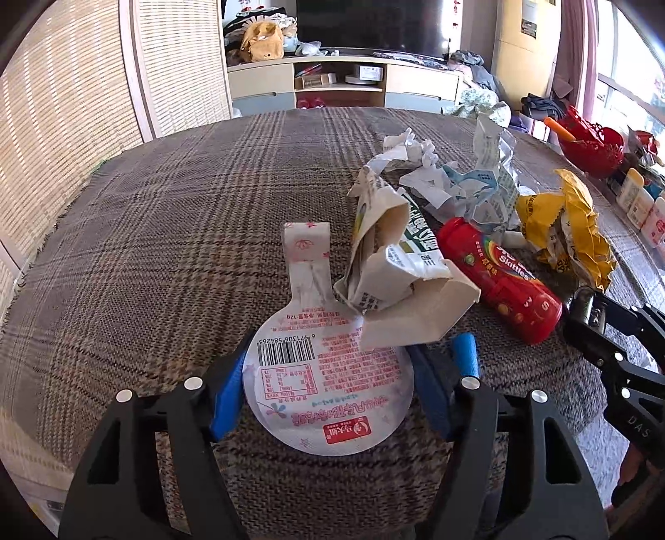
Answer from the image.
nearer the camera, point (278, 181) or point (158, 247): Point (158, 247)
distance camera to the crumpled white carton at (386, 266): 8 cm
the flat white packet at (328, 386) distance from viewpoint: 9 cm
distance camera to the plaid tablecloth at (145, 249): 17 cm
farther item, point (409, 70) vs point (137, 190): Point (409, 70)
